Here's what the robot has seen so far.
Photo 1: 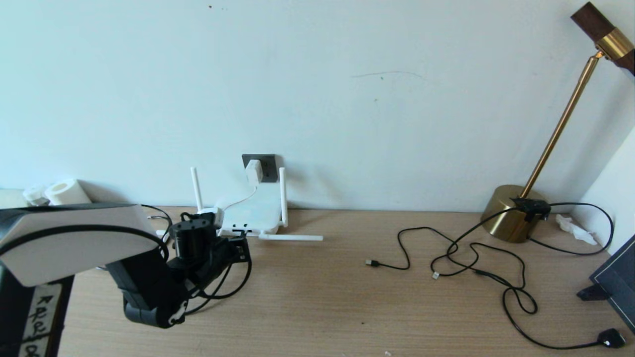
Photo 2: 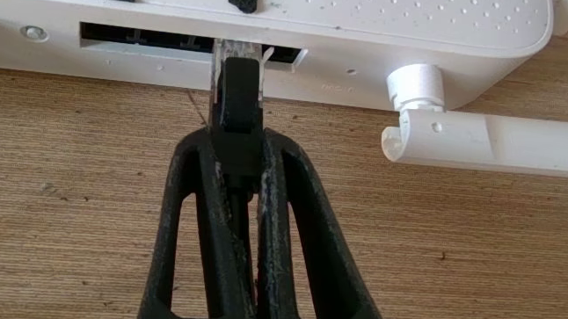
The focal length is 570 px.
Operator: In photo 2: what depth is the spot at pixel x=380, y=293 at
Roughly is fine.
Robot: Estimated at 0.16 meters.
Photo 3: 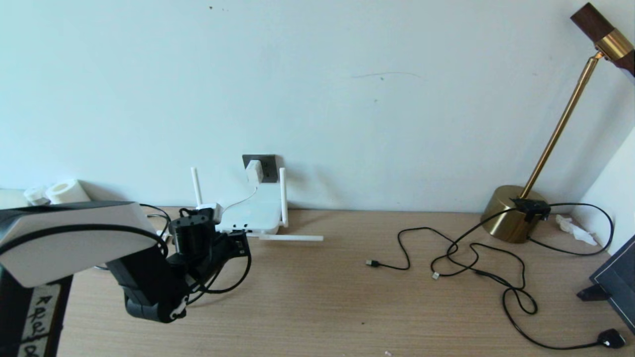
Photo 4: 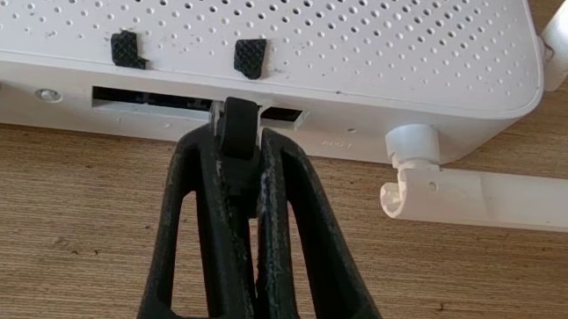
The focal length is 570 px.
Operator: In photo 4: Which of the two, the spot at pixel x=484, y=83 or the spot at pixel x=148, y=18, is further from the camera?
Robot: The spot at pixel x=484, y=83 is deeper.
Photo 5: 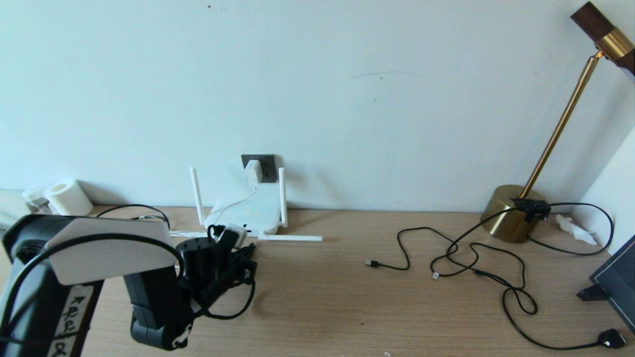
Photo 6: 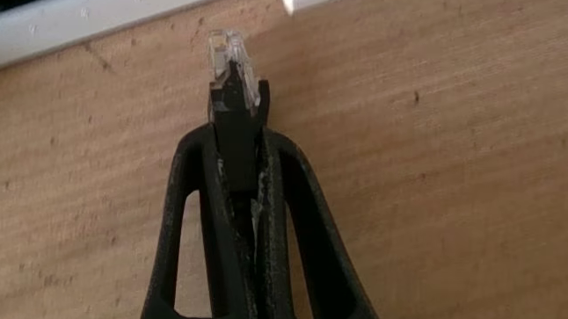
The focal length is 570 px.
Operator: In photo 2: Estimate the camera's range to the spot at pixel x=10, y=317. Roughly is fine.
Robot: Maybe 0.13 meters.
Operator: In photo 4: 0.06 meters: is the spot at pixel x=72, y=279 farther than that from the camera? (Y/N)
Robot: Y
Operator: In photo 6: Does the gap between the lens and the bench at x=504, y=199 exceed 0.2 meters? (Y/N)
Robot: N
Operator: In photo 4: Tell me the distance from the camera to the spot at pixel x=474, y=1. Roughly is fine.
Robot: Maybe 0.17 meters.
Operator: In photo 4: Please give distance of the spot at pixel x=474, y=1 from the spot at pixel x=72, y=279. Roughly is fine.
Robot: About 0.13 meters apart.
